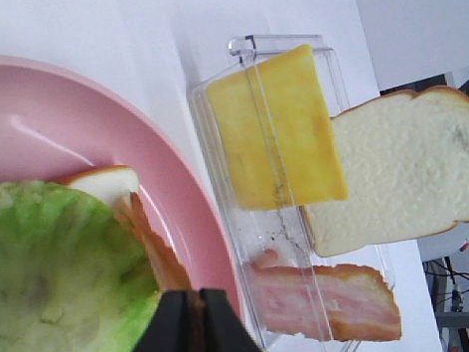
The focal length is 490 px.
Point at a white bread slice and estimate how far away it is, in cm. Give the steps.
Pixel: (417, 152)
Edges: (382, 96), (413, 238)
Size in the image = √((413 - 382)² + (238 - 96)²) = 145 px
Real size ≈ 10.2 cm
Depth = focal length · real size / size in the image = 490 · 10.2 / 145 = 34.5 cm
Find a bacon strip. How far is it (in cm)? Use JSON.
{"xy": [363, 312], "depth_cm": 26.1}
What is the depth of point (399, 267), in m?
0.57
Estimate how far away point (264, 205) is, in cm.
28.6
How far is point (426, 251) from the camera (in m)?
1.69
